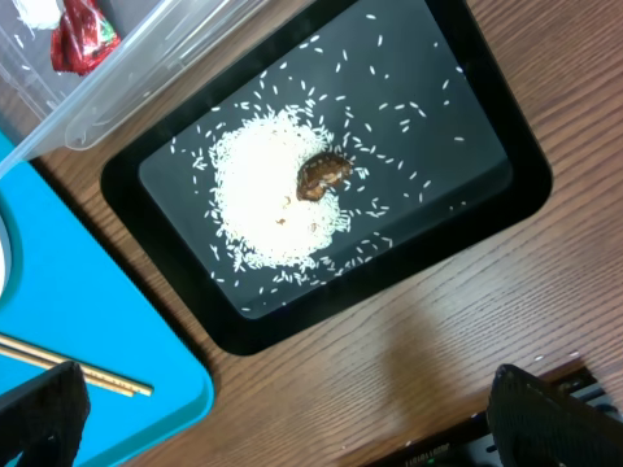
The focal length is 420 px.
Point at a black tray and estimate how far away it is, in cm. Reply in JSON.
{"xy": [489, 187], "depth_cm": 30.5}
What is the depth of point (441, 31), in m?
0.276
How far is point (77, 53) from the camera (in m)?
0.294
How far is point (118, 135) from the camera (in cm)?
33.5
